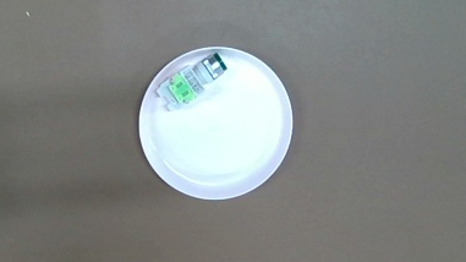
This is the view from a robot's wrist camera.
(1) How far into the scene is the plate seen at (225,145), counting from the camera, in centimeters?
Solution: Approx. 58.8 cm.
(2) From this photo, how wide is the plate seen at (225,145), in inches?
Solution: Approx. 7.3 in.
